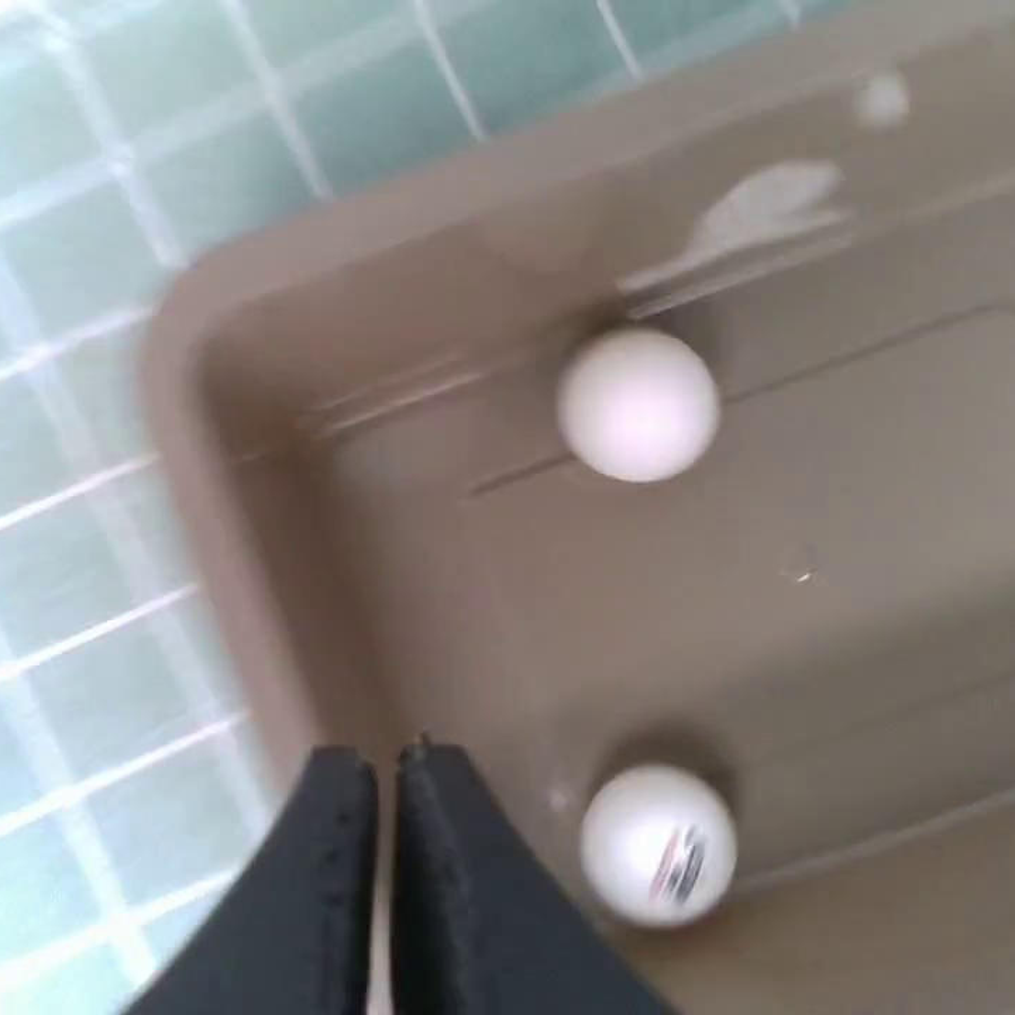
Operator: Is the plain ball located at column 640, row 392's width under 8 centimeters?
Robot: yes
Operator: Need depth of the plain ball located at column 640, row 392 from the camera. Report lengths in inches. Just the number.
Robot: 12.9
